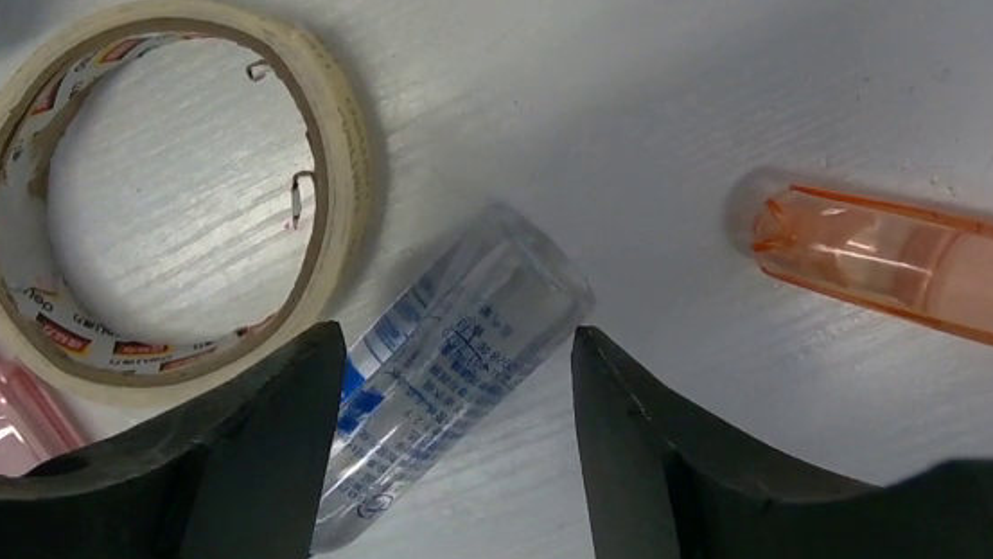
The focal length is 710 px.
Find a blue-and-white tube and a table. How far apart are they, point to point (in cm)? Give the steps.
Blue-and-white tube: pixel (485, 313), depth: about 15.3 cm
Table: pixel (611, 8), depth: about 14.9 cm
Gap across the image: about 7.0 cm
Depth gap = 15.3 - 14.9 = 0.4 cm
Distance = sqrt(gap across the image^2 + depth gap^2) = sqrt(7.0^2 + 0.4^2) = 7.0 cm
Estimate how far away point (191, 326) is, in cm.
17.4
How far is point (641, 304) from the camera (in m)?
0.163
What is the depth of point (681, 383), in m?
0.167
